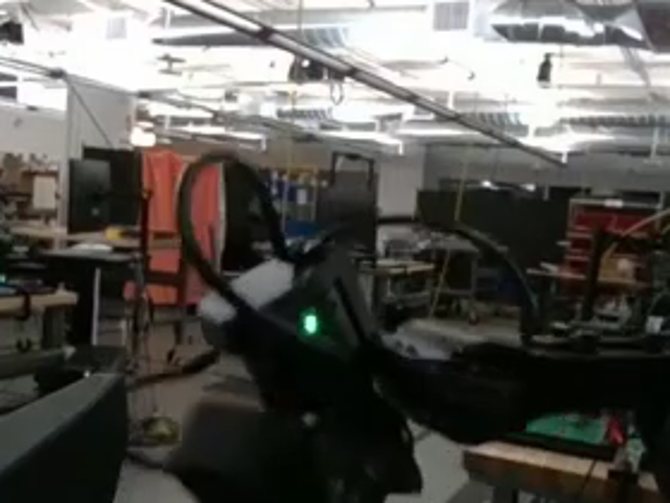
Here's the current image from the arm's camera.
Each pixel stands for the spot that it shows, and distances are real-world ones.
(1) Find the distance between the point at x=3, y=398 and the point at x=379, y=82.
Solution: About 3.22 metres
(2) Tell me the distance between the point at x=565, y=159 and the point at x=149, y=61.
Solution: About 3.08 metres
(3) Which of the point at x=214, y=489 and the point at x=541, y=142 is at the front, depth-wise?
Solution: The point at x=214, y=489
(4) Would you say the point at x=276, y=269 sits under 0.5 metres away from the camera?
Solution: Yep
